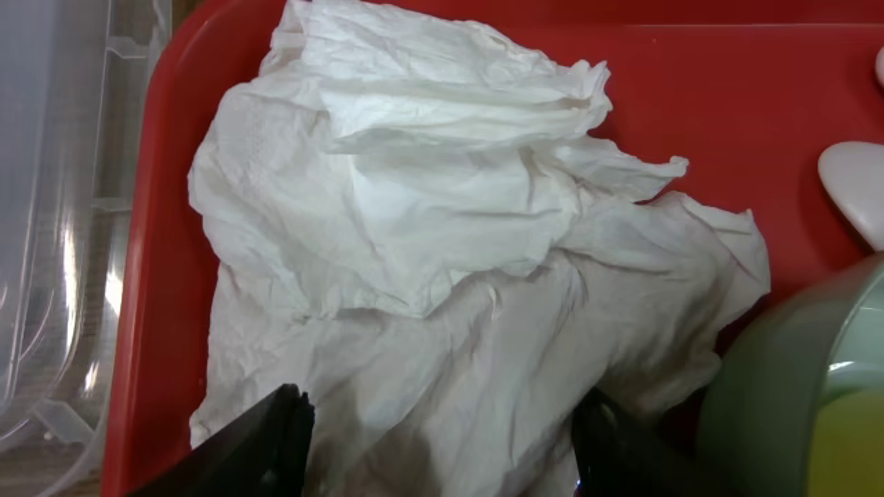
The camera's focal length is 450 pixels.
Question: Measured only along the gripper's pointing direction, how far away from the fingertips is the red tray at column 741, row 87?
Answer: Approximately 2.9 inches.

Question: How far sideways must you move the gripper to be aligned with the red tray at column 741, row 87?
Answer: 3.7 inches right.

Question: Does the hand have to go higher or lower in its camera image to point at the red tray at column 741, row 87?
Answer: Up.

